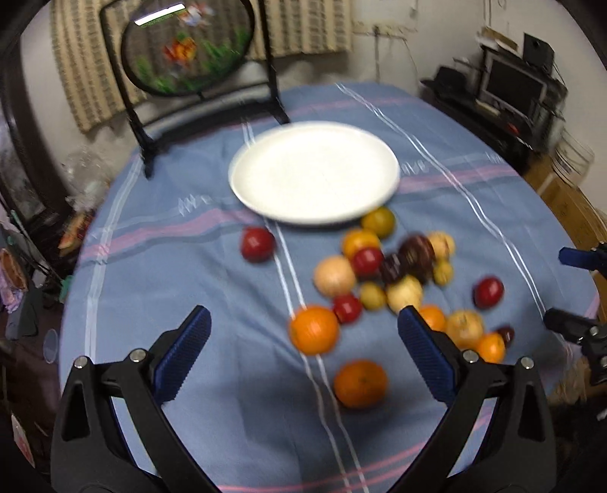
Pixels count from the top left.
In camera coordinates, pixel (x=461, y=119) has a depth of 0.87 m.
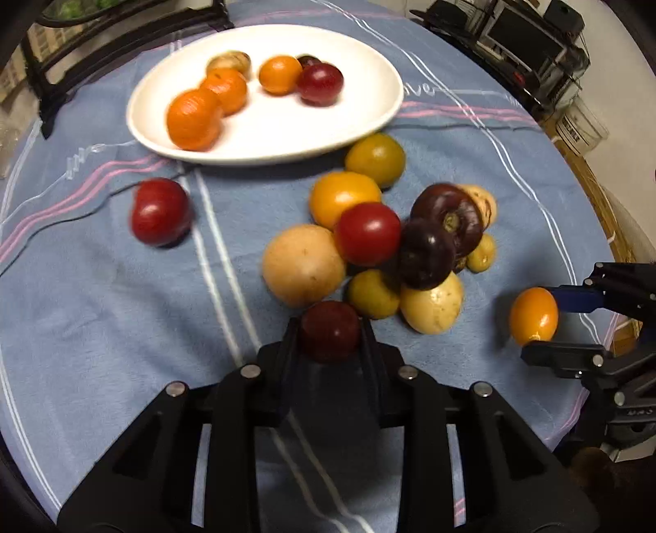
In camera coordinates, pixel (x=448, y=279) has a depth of 0.12 m.
